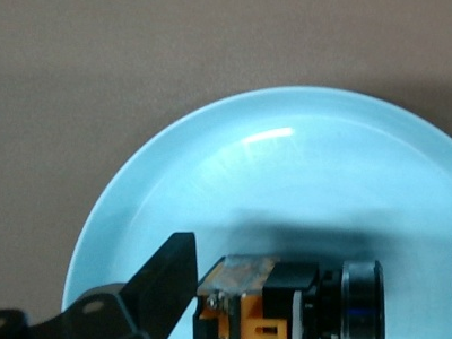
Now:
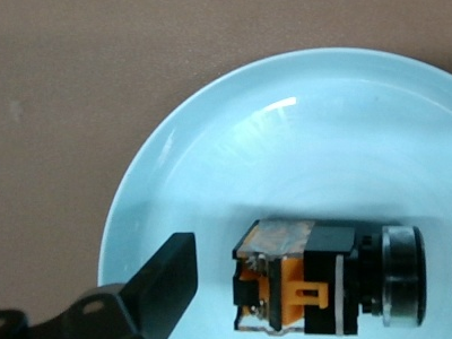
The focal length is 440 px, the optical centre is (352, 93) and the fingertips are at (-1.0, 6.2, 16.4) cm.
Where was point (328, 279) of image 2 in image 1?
[286, 316]
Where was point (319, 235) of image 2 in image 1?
[280, 272]
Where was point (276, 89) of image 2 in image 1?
[241, 127]
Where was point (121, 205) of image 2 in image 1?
[87, 243]
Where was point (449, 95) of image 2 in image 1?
[407, 131]
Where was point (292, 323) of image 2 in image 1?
out of view
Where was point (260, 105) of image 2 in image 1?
[226, 142]
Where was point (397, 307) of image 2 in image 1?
out of view
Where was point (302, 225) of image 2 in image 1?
[266, 261]
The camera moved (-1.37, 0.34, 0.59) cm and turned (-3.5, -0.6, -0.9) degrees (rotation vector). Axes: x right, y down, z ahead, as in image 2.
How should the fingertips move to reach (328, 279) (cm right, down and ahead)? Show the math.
In image 1: (286, 316)
Lens distortion: small
With the camera's turn undone = (286, 316) rotated by (3.5, 0.6, 0.9) degrees = (289, 282)
Shift in x = 289 - 328 = -39 px
Pixels from centre = 289 - 352 = -63 px
Depth = (focal length · move right - pixels from centre · move ahead) / shift = (440 · (-1.37) - (-63) · 0.59) / (-39) = (-602.8 - (-37.17)) / (-39) = -565.63 / (-39) = 14.5 cm
Right of the camera = (x - centre x) · depth / focal length = (328 - 352) · 14.5 / 440 = -0.8 cm
Down from the camera = (y - centre y) · depth / focal length = (279 - 93) · 14.5 / 440 = 6.1 cm
From the fingertips = (right, down, depth) - fingertips = (-0.8, 6.1, 14.5) - (-1.0, 6.2, 16.4) = (0.2, -0.1, -1.9) cm
Would the fingertips close on that exact spot? yes
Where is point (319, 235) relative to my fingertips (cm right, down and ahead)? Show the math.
In image 1: (280, 272)
Lens distortion: small
With the camera's turn undone = (280, 272) rotated by (3.5, 0.6, 0.9) degrees = (284, 240)
Shift in x = 284 - 319 = -35 px
Pixels from centre = 284 - 352 = -68 px
Depth = (focal length · move right - pixels from centre · move ahead) / shift = (440 · (-1.37) - (-68) · 0.59) / (-35) = (-602.8 - (-40.12)) / (-35) = -562.68 / (-35) = 16.1 cm
Right of the camera = (x - centre x) · depth / focal length = (319 - 352) · 16.1 / 440 = -1.2 cm
Down from the camera = (y - centre y) · depth / focal length = (235 - 93) · 16.1 / 440 = 5.2 cm
From the fingertips = (right, down, depth) - fingertips = (-1.2, 5.2, 16.1) - (-1.0, 6.2, 16.4) = (-0.2, -1.0, -0.3) cm
Would the fingertips close on that exact spot? maybe
